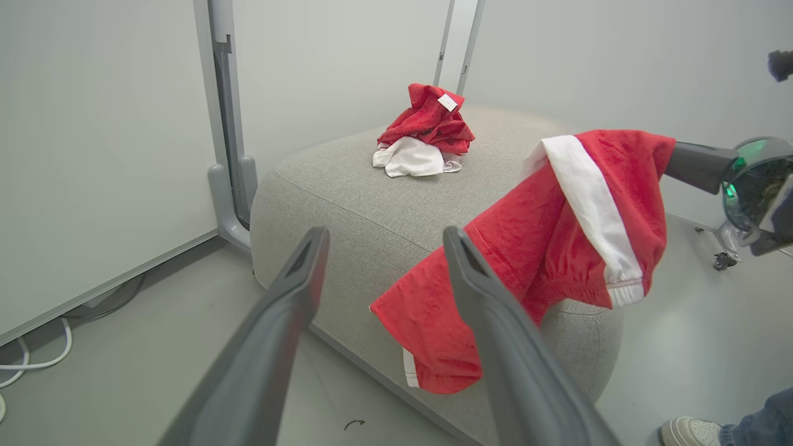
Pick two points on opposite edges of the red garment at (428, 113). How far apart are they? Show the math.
Actual size ≈ 8.0 cm
Edges: (425, 142), (432, 86)
Size in pixels = √((432 − 425)² + (142 − 86)²) = 56 px
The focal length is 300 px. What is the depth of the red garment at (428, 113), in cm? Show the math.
Depth = focal length × actual size ÷ size in pixels = 300 × 8.0 ÷ 56 = 42.9 cm
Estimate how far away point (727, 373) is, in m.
0.654
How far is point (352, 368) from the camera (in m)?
0.558
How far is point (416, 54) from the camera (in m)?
1.217
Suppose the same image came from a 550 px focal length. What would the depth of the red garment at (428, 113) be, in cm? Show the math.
Depth = focal length × actual size ÷ size in pixels = 550 × 8.0 ÷ 56 = 78.6 cm
